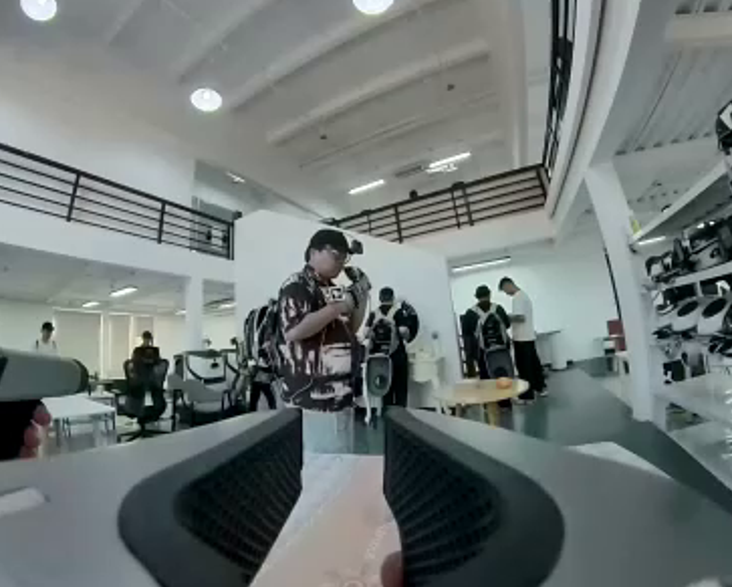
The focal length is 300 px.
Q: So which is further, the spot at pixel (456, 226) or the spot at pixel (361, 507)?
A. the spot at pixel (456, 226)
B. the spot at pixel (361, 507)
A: A.
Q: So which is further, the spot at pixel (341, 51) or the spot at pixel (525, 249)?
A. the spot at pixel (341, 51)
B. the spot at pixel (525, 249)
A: B.
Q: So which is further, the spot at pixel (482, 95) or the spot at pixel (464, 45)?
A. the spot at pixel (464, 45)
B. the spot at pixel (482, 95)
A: B.
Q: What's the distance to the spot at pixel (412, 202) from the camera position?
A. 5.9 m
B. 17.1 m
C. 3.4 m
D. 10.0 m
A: A.
